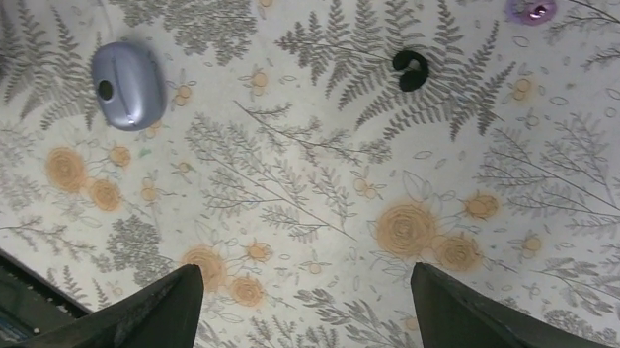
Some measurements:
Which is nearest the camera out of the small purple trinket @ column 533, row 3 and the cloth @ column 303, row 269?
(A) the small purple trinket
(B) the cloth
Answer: (A)
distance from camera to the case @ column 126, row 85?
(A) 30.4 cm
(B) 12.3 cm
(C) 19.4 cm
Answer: (A)
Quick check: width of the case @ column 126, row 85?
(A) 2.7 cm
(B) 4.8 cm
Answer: (B)
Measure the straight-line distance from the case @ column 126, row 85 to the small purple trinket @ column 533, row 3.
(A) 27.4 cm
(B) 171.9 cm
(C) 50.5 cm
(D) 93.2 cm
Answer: (A)
